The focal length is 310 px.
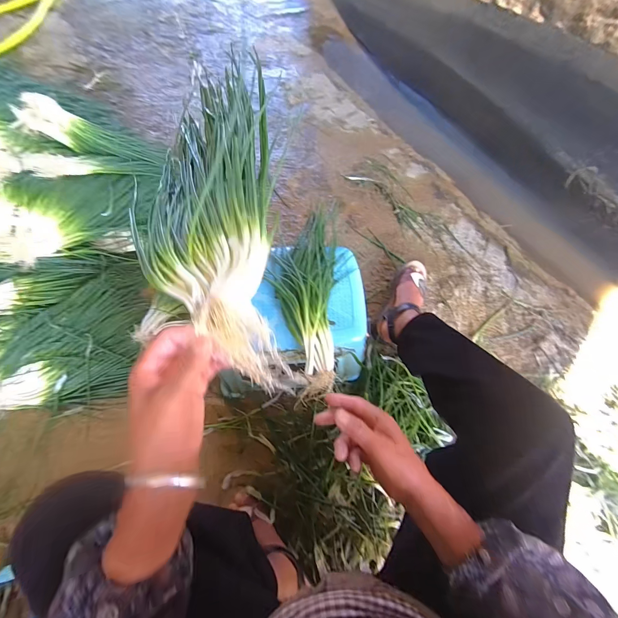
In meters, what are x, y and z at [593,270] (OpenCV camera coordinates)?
(0.942, -0.129, 1.023)

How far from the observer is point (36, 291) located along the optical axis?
741 millimetres

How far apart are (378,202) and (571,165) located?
70.8 cm

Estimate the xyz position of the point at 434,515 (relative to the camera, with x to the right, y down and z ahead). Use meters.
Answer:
(0.130, 0.213, 0.318)

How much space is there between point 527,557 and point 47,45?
2388mm

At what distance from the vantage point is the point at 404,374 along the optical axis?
0.74m

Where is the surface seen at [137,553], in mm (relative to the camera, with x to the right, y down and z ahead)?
(-131, 187, 236)

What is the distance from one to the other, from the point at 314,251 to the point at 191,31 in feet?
5.65

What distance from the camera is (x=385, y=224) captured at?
99.1 centimetres

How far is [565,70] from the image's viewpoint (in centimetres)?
117.6

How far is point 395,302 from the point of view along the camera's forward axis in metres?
0.79

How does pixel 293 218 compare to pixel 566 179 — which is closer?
pixel 293 218

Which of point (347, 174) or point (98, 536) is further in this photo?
point (347, 174)

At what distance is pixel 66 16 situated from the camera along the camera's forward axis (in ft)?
5.26

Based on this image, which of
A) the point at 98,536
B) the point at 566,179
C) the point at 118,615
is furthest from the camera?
the point at 566,179

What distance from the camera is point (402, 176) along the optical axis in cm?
111.7

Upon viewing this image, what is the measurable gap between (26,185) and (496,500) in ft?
3.60

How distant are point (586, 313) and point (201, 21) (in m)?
2.16

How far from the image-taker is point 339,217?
982 mm

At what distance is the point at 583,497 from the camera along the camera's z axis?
60.5 cm

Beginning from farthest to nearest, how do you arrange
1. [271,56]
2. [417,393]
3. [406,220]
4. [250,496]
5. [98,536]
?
[271,56]
[406,220]
[417,393]
[250,496]
[98,536]

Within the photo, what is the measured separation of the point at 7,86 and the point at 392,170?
1174mm

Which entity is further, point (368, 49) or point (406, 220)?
point (368, 49)
